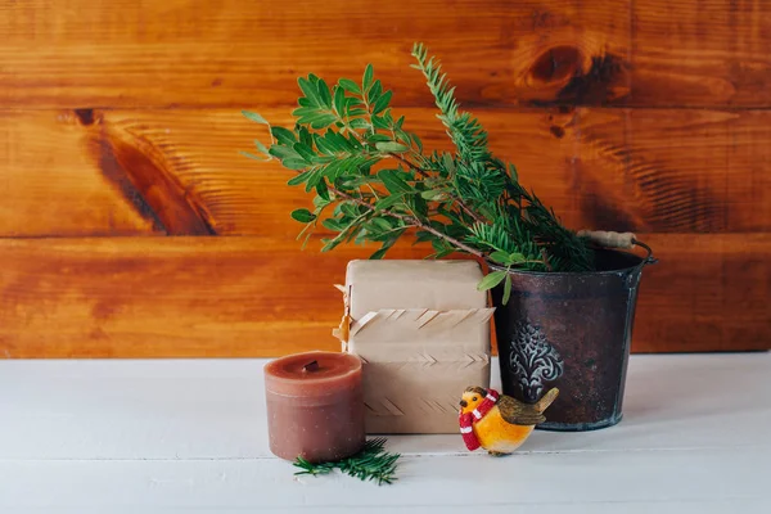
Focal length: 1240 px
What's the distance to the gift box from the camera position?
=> roughly 89.5cm
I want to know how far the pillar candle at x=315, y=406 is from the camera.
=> roughly 84.7cm
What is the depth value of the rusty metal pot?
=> roughly 89.0cm
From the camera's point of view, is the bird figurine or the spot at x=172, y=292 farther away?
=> the spot at x=172, y=292
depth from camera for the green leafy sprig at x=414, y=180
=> roughly 94.2cm
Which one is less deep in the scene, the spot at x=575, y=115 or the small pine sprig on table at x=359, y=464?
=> the small pine sprig on table at x=359, y=464
